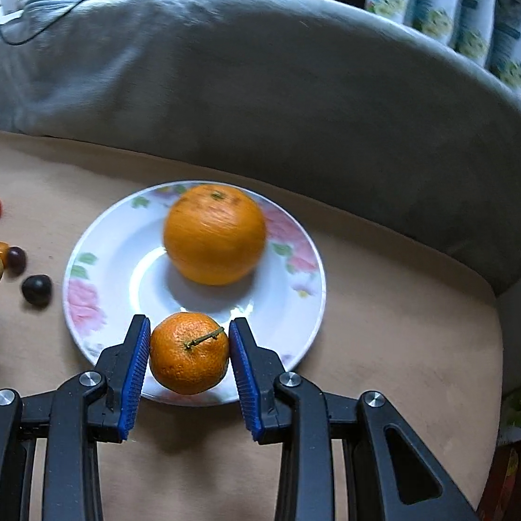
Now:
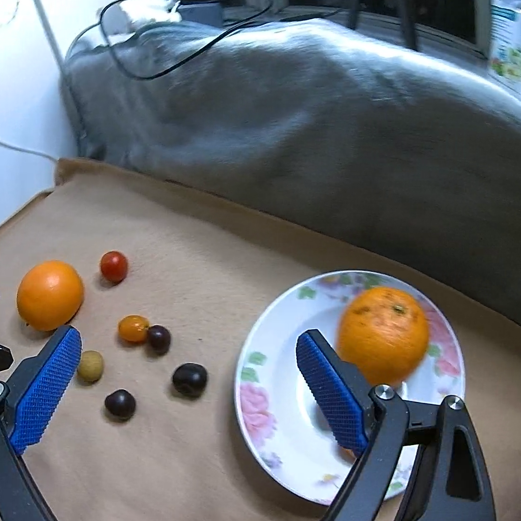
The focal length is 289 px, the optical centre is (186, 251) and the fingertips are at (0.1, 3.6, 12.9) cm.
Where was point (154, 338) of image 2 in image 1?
[11, 258]
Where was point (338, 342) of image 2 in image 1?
[164, 238]
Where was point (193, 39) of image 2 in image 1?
[61, 7]
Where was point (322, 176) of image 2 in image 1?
[152, 100]
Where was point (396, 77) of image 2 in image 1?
[209, 3]
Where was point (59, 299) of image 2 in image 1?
out of view
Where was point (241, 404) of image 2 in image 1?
[68, 296]
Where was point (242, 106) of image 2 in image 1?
[90, 55]
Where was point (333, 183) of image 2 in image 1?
[163, 106]
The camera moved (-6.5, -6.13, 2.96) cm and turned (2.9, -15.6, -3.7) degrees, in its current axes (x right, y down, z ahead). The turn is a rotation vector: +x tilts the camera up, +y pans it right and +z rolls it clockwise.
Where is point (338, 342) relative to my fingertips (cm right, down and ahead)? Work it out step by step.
Match in image 1: (164, 238)
Lens distortion: too large to triangulate
Depth ≈ 17.4 cm
Right of the camera ≈ 10.6 cm
Down from the camera ≈ 6.3 cm
From the fingertips = (right, down, depth) - fingertips = (10.6, 6.3, 17.4) - (0.1, 3.6, 12.9) = (10.5, 2.7, 4.5) cm
Between the fingers? no
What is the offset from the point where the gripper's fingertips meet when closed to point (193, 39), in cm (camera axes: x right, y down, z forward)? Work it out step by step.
Match in image 1: (61, 7)
Lens distortion: too large to triangulate
Depth ≈ 21.6 cm
Right of the camera ≈ 0.7 cm
Down from the camera ≈ -19.8 cm
From the fingertips = (right, down, depth) - fingertips = (0.7, -19.8, 21.6) - (0.1, 3.6, 12.9) = (0.6, -23.4, 8.7) cm
Between the fingers? no
